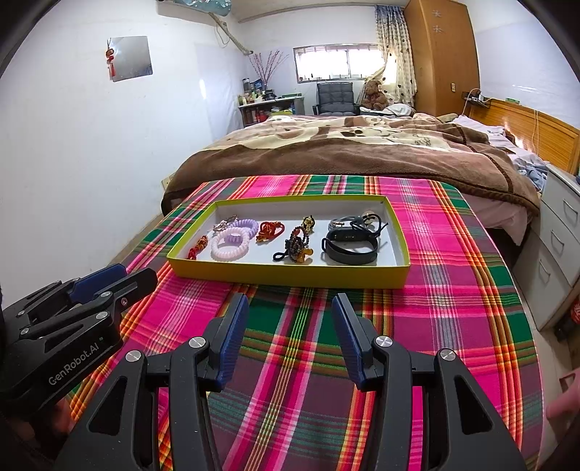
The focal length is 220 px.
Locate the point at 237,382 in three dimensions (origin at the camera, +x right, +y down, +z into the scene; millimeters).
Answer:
(-42, 116, 157)

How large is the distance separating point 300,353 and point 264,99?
9.786ft

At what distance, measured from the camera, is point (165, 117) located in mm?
1397

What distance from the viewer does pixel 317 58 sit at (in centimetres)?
218.0

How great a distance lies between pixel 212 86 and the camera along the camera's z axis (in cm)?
185.1

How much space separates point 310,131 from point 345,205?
89.7cm

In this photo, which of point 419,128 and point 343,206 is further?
point 419,128

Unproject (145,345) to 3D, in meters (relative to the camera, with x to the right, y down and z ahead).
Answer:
(-0.155, 0.111, 0.189)

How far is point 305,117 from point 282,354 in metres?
1.967

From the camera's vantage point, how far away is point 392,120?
119.7 centimetres

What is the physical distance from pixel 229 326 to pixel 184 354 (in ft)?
0.081

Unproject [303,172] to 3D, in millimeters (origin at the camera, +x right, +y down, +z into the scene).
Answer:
(55, -251, 763)

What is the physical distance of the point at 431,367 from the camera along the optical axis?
0.062 meters

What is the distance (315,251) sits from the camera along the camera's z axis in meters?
0.274

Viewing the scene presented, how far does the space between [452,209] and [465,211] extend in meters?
0.031

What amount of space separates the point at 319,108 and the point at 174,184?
221.5 cm

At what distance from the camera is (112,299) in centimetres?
9.6

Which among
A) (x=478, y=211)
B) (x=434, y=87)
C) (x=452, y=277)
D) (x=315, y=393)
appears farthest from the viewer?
(x=434, y=87)

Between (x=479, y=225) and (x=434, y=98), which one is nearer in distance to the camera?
(x=479, y=225)

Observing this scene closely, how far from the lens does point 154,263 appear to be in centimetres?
30.1

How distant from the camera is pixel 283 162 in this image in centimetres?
79.5

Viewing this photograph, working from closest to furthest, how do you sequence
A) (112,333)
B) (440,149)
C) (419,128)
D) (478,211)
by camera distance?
1. (112,333)
2. (478,211)
3. (440,149)
4. (419,128)

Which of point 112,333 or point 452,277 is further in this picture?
point 452,277
